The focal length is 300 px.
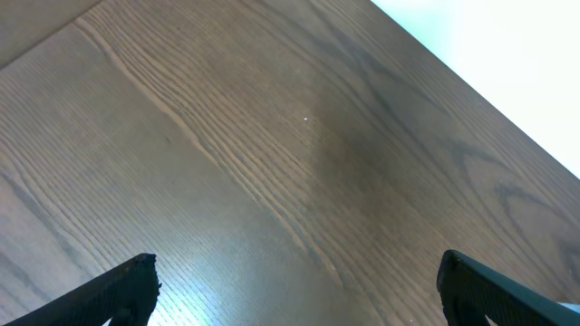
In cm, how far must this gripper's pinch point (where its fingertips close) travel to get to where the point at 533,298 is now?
6.2

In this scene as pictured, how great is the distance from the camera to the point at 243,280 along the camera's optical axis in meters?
0.360

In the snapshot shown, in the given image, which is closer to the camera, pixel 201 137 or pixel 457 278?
pixel 457 278

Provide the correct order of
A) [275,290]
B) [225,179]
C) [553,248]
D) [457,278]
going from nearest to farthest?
1. [457,278]
2. [275,290]
3. [225,179]
4. [553,248]

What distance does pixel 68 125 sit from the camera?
14.89 inches

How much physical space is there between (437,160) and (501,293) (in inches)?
15.58

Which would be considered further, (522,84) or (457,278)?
(522,84)

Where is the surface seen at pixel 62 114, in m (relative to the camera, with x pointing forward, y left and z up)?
(0.381, 0.300, 0.064)

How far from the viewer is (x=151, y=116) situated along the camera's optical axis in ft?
1.292

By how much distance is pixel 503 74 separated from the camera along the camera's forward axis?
0.403 metres

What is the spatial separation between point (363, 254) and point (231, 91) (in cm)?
28.6

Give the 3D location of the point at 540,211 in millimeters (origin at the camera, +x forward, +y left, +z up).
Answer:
(425, -364, -70)

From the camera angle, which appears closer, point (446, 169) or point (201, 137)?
point (201, 137)

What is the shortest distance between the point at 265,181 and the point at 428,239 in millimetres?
234

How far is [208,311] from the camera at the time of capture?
1.139ft

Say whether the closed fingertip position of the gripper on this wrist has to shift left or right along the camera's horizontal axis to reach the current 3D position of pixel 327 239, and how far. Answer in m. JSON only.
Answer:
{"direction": "right", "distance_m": 0.048}

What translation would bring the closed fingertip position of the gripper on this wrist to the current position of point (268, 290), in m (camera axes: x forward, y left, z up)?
(0.265, 0.027, -0.122)

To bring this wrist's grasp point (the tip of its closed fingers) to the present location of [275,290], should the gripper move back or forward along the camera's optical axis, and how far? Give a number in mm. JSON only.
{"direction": "forward", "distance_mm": 266}

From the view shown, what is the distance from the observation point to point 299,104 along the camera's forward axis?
0.422 meters

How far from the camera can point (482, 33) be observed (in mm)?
379

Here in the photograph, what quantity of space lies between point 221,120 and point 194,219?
0.136 meters

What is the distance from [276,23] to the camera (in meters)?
0.449

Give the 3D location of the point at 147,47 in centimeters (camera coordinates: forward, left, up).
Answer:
(41.6, 20.5, 16.6)

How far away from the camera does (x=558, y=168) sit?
1.457ft

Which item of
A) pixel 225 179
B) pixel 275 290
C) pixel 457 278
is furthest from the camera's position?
pixel 225 179

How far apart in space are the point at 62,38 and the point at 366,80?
1.431 ft

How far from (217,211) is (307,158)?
13.8 centimetres
